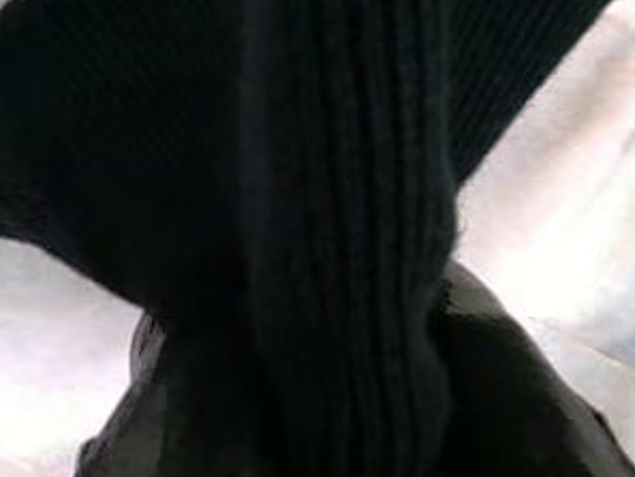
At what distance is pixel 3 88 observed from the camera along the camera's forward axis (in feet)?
0.28

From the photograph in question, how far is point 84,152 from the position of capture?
87 mm

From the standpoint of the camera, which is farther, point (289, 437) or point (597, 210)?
point (597, 210)

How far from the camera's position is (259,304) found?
0.210 ft

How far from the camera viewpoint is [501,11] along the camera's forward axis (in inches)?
2.95

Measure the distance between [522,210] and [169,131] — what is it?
76.8cm

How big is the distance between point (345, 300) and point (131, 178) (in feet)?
0.11

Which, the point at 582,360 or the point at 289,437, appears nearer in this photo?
the point at 289,437

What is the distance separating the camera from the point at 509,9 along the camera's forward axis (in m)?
0.07

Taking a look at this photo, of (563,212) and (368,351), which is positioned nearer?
(368,351)

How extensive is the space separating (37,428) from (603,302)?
1.737 feet

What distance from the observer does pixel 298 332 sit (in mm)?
63

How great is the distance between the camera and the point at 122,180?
8.7 centimetres

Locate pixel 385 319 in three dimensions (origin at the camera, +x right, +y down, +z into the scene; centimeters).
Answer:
(0.5, 0.6, 6.2)

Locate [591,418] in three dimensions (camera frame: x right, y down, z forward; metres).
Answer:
(0.020, 0.014, 0.068)

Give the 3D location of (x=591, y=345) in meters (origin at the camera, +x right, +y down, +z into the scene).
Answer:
(0.250, 0.100, 0.847)

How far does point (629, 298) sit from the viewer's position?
33.69 inches

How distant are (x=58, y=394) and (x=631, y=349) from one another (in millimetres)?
531

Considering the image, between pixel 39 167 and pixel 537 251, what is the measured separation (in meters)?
0.78

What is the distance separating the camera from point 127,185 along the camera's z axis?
0.09 m

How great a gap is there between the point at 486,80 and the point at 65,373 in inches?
27.07
